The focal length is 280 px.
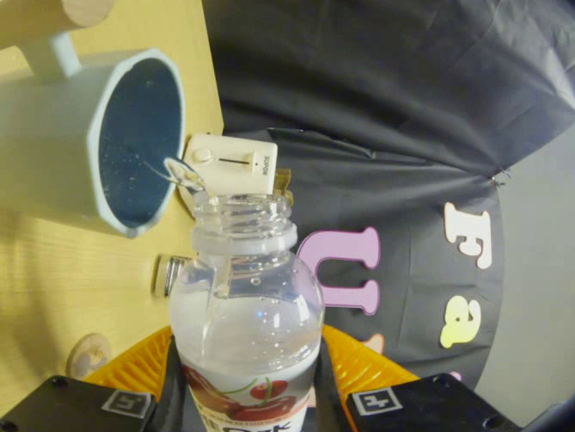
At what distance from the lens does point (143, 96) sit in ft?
0.295

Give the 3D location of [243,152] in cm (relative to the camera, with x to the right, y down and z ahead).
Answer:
(-7.6, -12.8, 48.2)

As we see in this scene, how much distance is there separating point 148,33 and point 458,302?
4.386 feet

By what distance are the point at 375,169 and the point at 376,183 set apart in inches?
3.07

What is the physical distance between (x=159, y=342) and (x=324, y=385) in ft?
0.252

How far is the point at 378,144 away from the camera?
1143 mm

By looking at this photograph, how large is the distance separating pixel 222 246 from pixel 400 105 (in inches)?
41.61

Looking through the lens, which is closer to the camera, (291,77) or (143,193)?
(143,193)

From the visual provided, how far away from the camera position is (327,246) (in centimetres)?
97.1

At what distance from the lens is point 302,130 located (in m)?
1.105

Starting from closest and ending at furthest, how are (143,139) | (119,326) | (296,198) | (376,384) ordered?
(376,384) → (143,139) → (119,326) → (296,198)

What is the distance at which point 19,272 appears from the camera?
0.100m

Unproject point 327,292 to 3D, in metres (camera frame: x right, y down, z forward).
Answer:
(0.138, 0.288, 0.900)

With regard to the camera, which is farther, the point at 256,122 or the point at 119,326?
the point at 256,122

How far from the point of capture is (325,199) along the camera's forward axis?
41.35 inches

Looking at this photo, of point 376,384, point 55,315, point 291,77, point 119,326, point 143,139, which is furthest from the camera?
point 291,77

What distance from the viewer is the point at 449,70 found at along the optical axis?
70.6 cm

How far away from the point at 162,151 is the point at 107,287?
7.24 inches

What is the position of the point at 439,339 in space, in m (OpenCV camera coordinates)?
(0.623, 0.554, 0.903)

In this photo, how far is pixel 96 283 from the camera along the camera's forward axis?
7.57 inches

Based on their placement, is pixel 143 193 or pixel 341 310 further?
pixel 341 310

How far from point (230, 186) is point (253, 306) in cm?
38.6

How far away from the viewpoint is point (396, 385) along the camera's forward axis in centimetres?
7.3
